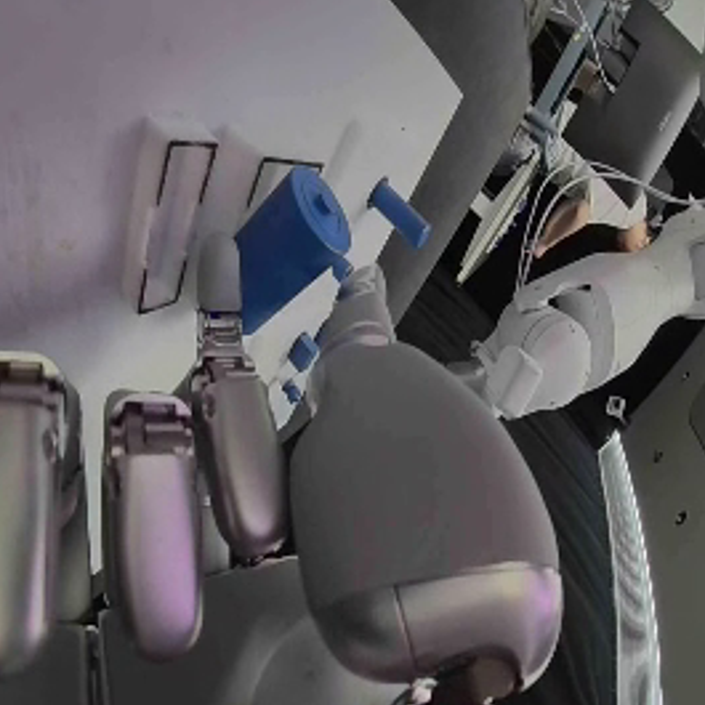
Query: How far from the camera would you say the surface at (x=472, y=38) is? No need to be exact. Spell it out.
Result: two hundred thirty-one millimetres
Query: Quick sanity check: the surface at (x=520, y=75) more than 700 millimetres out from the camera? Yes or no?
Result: no
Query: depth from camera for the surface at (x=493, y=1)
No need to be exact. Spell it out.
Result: two hundred twenty millimetres
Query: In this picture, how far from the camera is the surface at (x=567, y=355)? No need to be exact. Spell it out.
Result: three hundred nineteen millimetres
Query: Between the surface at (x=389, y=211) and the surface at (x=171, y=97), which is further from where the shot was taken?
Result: the surface at (x=389, y=211)
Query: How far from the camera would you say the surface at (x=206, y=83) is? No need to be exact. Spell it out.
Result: ninety-three millimetres
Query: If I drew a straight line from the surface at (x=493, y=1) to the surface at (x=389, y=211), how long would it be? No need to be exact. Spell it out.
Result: one hundred sixty-nine millimetres
